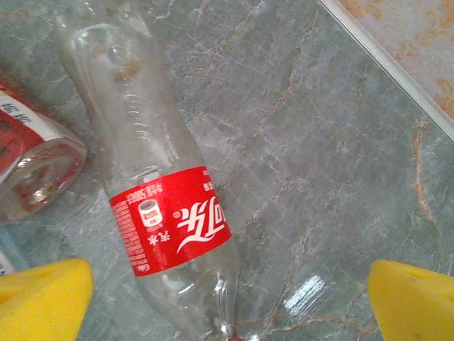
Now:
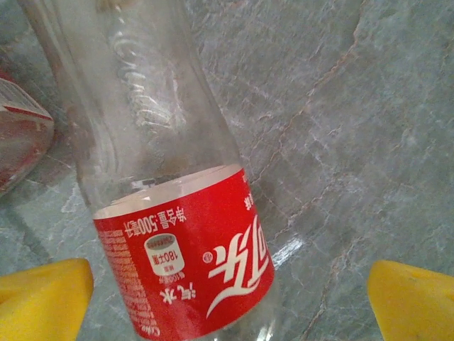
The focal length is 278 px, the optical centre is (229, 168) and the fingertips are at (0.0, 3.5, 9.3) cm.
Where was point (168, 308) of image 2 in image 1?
[153, 248]
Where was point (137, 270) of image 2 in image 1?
[134, 225]
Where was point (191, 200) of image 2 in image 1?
[166, 179]
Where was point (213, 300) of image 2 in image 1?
[181, 242]
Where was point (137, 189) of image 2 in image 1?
[134, 175]
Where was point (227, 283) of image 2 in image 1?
[190, 232]
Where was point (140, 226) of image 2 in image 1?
[136, 196]
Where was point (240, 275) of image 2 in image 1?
[199, 228]
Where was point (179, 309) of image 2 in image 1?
[159, 248]
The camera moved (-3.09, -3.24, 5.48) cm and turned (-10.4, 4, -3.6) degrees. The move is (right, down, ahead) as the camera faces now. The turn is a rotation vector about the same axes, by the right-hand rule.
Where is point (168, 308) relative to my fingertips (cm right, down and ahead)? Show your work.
Match in image 1: (153, 248)
Lens distortion: small
Without the rotation = (153, 248) rotated by (10.4, -4, 3.6) degrees = (131, 191)
Shift in y = 191 − 308 = -117 px
Pixels from centre = 191 − 168 = 23 px
Depth = (focal length × move down − pixels from centre × move ahead) ÷ shift = (278 × (-3.24) − 23 × 5.48) ÷ (-117) = (-900.72 − 126.04) ÷ (-117) = -1026.76 ÷ (-117) = 8.8 cm
Right of the camera = (x − centre x) × depth ÷ focal length = (168 − 229) × 8.8 ÷ 278 = -1.9 cm
Down from the camera = (y − centre y) × depth ÷ focal length = (308 − 168) × 8.8 ÷ 278 = 4.4 cm
From the fingertips = (right, down, depth) − fingertips = (-1.9, 4.4, 8.8) − (0.0, 3.5, 9.3) = (-1.9, 0.9, -0.5) cm
Would the fingertips close on that exact spot? maybe
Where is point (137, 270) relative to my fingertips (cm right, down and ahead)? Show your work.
Match in image 1: (134, 225)
Lens distortion: small
Without the rotation = (134, 225) rotated by (10.4, -4, 3.6) degrees = (112, 168)
Shift in y = 168 − 270 = -102 px
Pixels from centre = 168 − 168 = 0 px
Depth = (focal length × move down − pixels from centre × move ahead) ÷ shift = (278 × (-3.24) − 0 × 5.48) ÷ (-102) = (-900.72 − 0) ÷ (-102) = -900.72 ÷ (-102) = 8.8 cm
Right of the camera = (x − centre x) × depth ÷ focal length = (137 − 229) × 8.8 ÷ 278 = -2.9 cm
Down from the camera = (y − centre y) × depth ÷ focal length = (270 − 168) × 8.8 ÷ 278 = 3.2 cm
From the fingertips = (right, down, depth) − fingertips = (-2.9, 3.2, 8.8) − (0.0, 3.5, 9.3) = (-2.9, -0.3, -0.5) cm
Would the fingertips close on that exact spot? maybe
